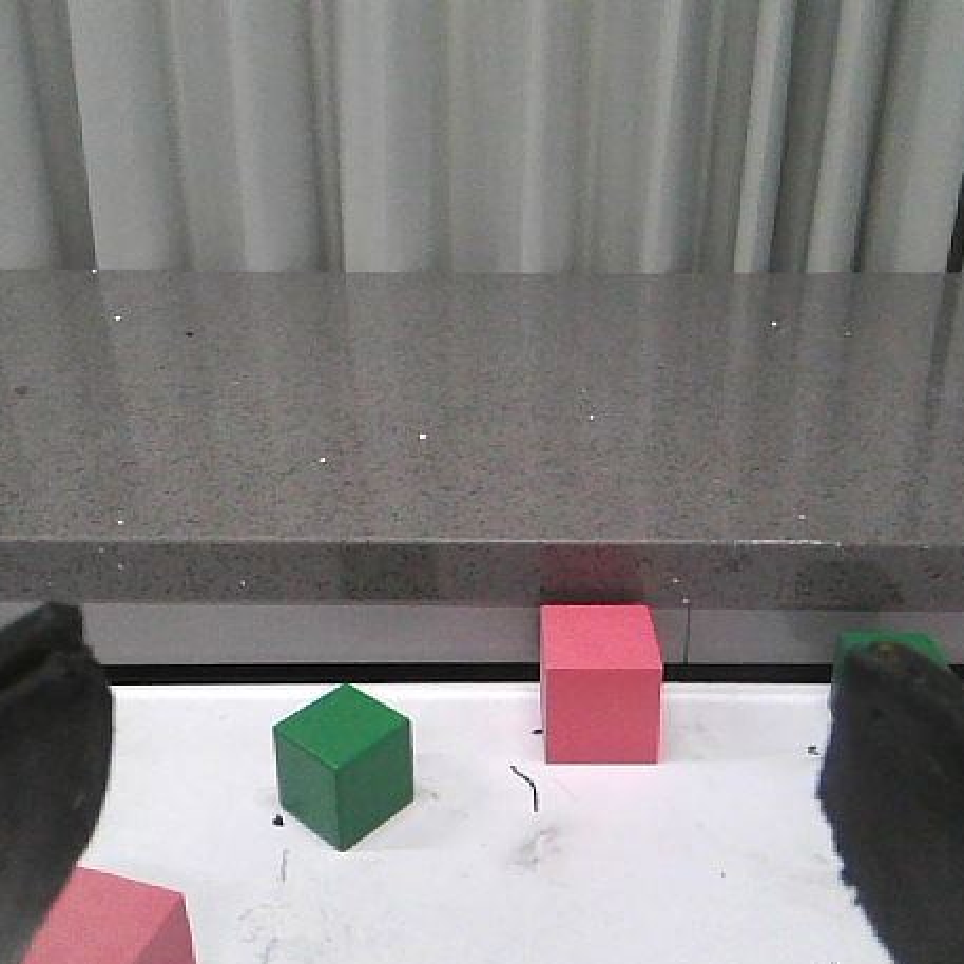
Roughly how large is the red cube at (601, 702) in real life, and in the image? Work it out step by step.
Real size ≈ 8.1 cm
Edge pixels: (601, 606), (601, 762)
Size in pixels = 762 - 606 = 156 px
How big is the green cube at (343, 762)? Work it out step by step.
Real size ≈ 7.5 cm
Edge pixels: (283, 807), (406, 717)
Size in pixels = √((406 - 283)² + (807 - 717)²) = 152 px
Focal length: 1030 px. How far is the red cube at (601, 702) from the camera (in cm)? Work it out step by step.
Depth = focal length · real size / size in pixels = 1030 · 8.1 / 156 = 53.5 cm
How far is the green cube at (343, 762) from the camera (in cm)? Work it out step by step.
Depth = focal length · real size / size in pixels = 1030 · 7.5 / 152 = 50.8 cm
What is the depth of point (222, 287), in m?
1.069
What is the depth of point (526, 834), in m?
0.492
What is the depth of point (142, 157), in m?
1.099
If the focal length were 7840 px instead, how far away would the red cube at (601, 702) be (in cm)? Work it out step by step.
Depth = focal length · real size / size in pixels = 7840 · 8.1 / 156 = 407.1 cm
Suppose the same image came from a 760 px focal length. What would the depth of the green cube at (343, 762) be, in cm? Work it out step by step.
Depth = focal length · real size / size in pixels = 760 · 7.5 / 152 = 37.5 cm
